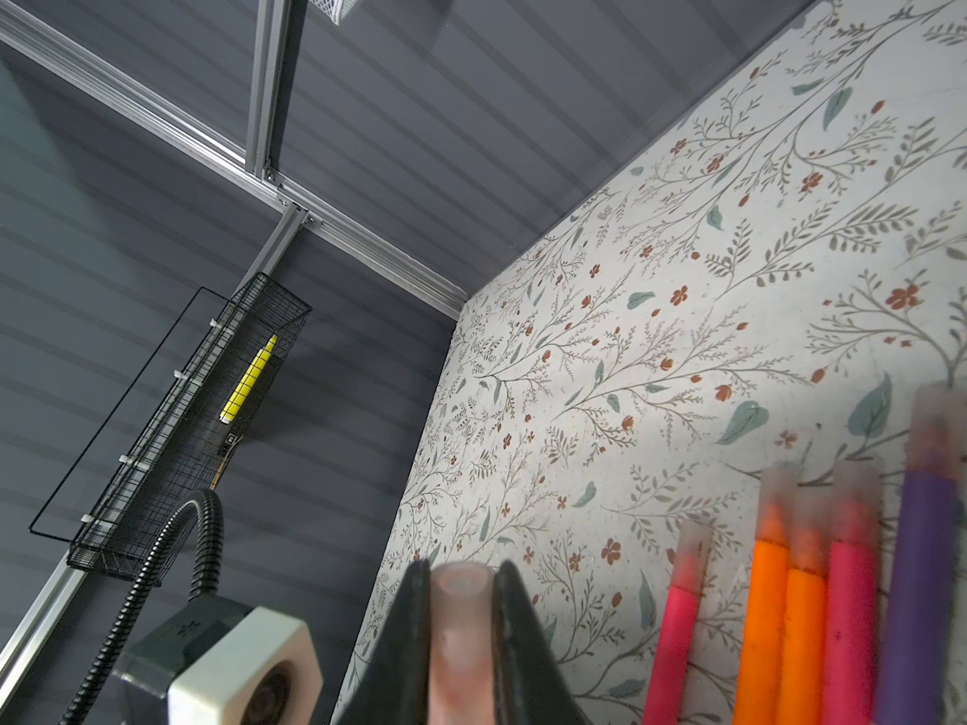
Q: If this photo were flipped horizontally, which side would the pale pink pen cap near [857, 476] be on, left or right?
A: left
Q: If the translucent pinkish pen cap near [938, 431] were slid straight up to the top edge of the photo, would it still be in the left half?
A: no
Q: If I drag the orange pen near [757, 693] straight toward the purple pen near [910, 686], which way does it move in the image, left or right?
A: right
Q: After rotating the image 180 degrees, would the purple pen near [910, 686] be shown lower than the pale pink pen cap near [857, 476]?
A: no
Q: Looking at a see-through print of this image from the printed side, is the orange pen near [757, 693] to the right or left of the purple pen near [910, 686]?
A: left
